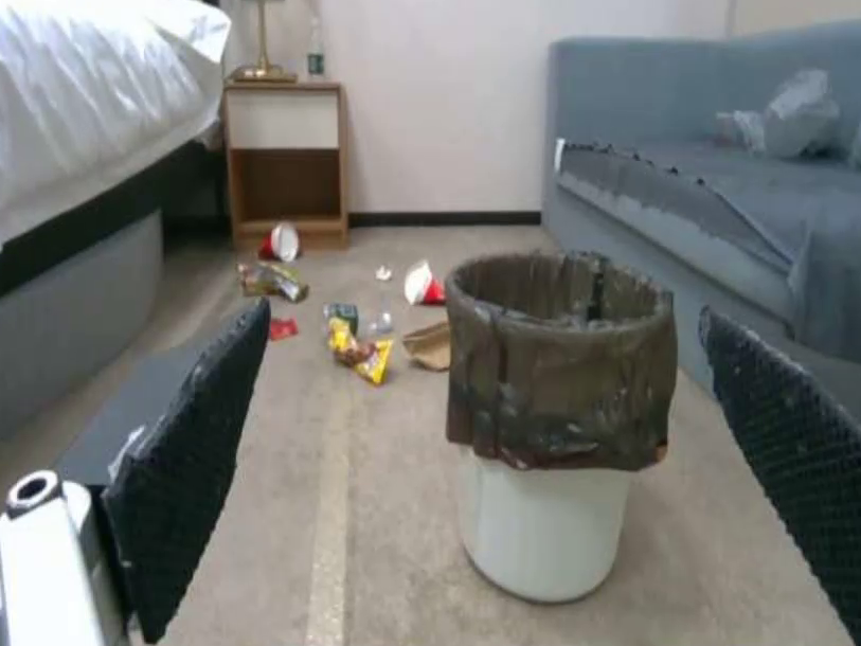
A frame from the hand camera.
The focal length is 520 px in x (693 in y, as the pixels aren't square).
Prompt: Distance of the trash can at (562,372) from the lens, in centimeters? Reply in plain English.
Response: The trash can at (562,372) lies at roughly 48.9 cm from the camera.

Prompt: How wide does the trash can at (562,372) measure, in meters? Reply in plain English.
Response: The true width of the trash can at (562,372) is 0.229 m.

